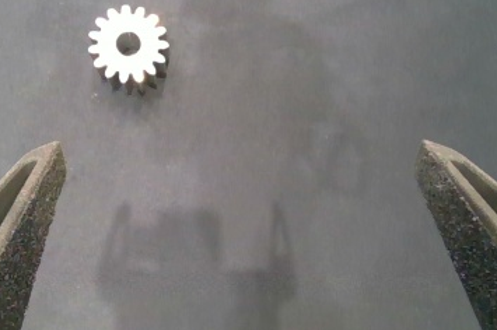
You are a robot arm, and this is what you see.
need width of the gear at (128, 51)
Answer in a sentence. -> The width of the gear at (128, 51) is 0.048 m.
